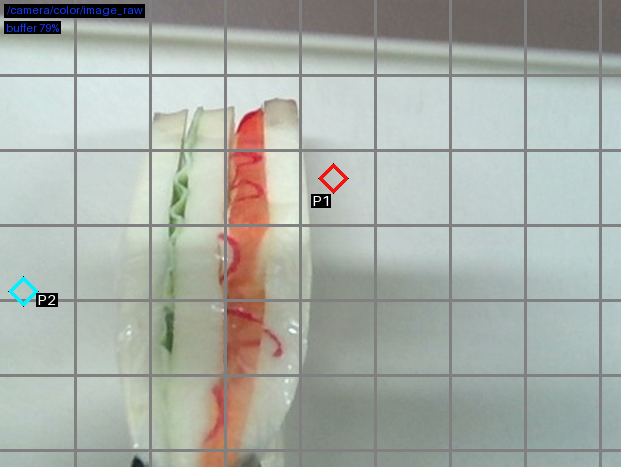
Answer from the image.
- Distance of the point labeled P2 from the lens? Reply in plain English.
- The estimated depth of the point labeled P2 from the camera is 228 mm.
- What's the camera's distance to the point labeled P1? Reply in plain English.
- Seen from the camera, the point labeled P1 lies at a depth of 238 mm.
